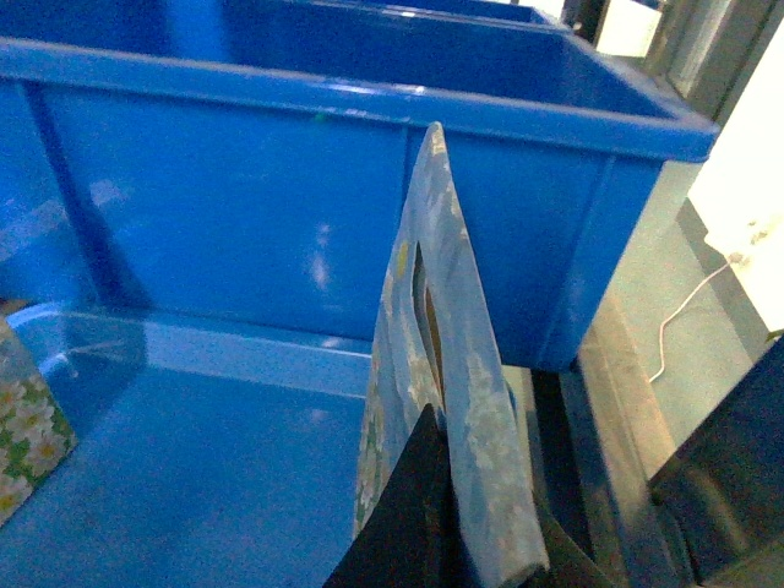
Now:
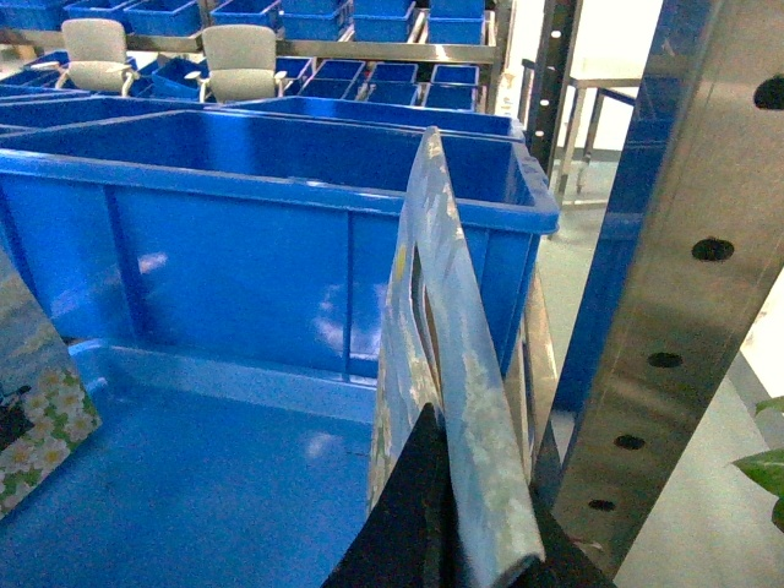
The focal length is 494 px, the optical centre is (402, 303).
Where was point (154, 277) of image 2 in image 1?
[118, 214]
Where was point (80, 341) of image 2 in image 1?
[20, 298]
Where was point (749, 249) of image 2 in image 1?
out of view
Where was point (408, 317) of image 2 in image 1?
moved
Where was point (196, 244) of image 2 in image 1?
[176, 168]
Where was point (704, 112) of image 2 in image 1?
out of view
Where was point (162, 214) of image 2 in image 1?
[121, 123]
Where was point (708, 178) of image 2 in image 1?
out of view
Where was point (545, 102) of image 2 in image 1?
out of view
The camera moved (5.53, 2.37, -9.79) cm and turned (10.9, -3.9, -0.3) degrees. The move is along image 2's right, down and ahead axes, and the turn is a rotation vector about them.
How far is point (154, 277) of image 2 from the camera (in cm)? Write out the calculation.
In image 1: (118, 214)
Lens distortion: small
Corrected for the turn = (118, 214) rotated by (-10.9, 3.9, 0.3) degrees = (165, 309)
Parallax in y = 309 - 277 = 32 px
Pixels from centre = 309 - 303 = 6 px
Depth = (focal length * move down - pixels from centre * move ahead) / parallax = (494 * 2.37 - 6 * (-9.79)) / 32 = (1170.78 - (-58.74)) / 32 = 1229.52 / 32 = 38.4 cm
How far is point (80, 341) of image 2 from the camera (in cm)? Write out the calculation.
In image 1: (20, 298)
Lens distortion: small
Corrected for the turn = (20, 298) rotated by (-10.9, 3.9, 0.3) degrees = (66, 389)
Parallax in y = 389 - 341 = 48 px
Pixels from centre = 389 - 303 = 86 px
Depth = (focal length * move down - pixels from centre * move ahead) / parallax = (494 * 2.37 - 86 * (-9.79)) / 48 = (1170.78 - (-841.94)) / 48 = 2012.72 / 48 = 41.9 cm
